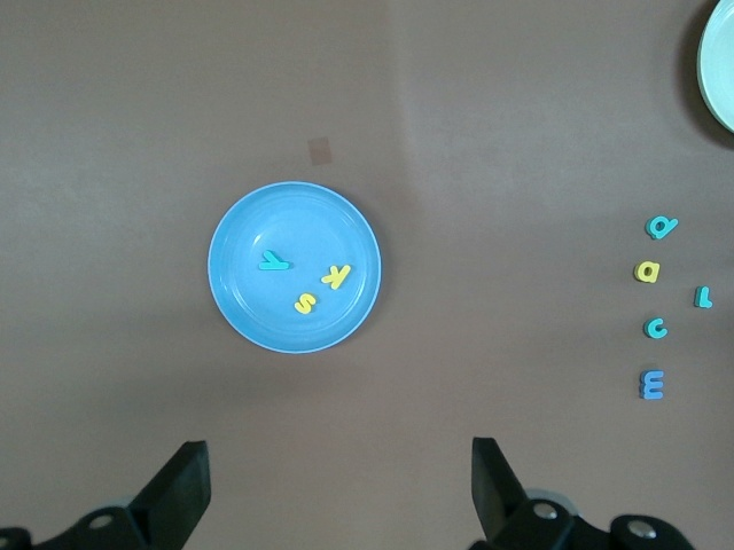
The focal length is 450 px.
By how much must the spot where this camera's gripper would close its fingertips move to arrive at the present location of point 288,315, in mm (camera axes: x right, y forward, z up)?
(-88, 369, 19)

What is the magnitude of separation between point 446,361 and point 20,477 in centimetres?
56.1

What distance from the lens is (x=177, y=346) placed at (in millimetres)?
543

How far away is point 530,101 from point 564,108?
41 millimetres

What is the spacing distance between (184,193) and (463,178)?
329 mm

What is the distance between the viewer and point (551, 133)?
516 millimetres

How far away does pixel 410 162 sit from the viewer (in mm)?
518

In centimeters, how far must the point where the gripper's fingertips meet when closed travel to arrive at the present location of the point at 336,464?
43.8

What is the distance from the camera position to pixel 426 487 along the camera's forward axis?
57.1 centimetres

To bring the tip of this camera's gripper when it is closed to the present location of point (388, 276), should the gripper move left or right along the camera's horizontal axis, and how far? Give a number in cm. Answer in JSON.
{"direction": "right", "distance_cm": 3.1}

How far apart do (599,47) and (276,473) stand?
0.643m

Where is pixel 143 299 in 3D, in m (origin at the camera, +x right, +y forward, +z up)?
(-0.274, 0.535, -0.024)

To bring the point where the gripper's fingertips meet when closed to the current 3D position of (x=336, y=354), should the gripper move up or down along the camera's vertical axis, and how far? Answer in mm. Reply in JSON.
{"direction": "down", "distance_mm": 29}

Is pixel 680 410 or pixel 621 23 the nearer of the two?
pixel 621 23

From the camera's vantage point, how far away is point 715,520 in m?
0.580

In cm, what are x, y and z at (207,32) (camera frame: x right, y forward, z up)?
(-18.4, 49.7, 27.9)

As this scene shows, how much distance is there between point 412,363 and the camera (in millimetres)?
549

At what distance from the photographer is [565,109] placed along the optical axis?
51.2 centimetres

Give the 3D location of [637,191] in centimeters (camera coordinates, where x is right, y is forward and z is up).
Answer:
(31.7, 52.5, 10.5)

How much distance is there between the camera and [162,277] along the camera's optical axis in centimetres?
53.2

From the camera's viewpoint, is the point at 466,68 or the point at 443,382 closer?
the point at 466,68

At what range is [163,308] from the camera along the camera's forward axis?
53.7cm

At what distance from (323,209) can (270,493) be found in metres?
0.369

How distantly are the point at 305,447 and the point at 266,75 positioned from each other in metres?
0.451
